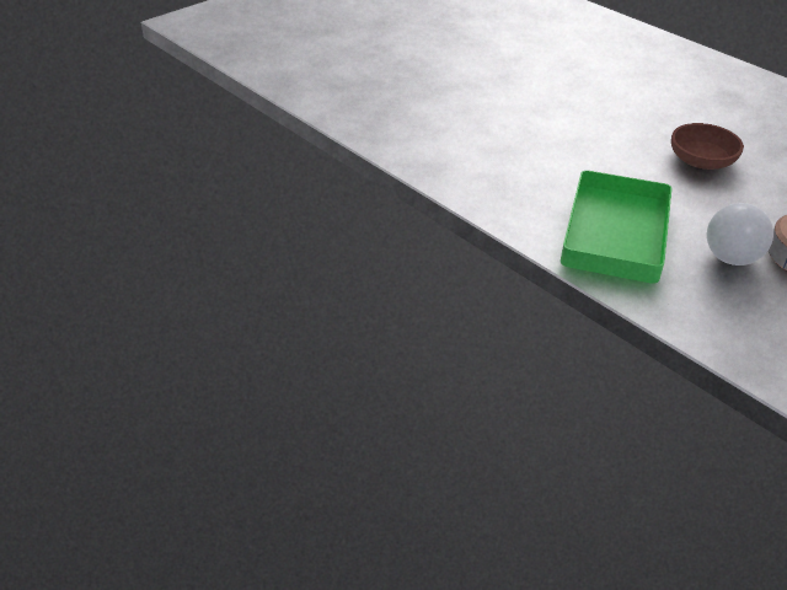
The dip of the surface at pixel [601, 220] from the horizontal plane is 0°.
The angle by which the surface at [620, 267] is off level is 90°.
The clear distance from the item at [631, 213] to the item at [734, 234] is 40 mm.
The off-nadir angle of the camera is 49°.
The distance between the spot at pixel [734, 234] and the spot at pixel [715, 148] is 251 mm.
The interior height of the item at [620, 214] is 22 mm.
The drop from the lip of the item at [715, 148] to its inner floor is 19 mm.
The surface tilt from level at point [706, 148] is 1°.
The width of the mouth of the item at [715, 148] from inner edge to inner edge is 80 mm.
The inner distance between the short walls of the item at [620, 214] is 156 mm.
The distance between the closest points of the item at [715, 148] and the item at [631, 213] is 76 mm.
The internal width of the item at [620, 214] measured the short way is 102 mm.
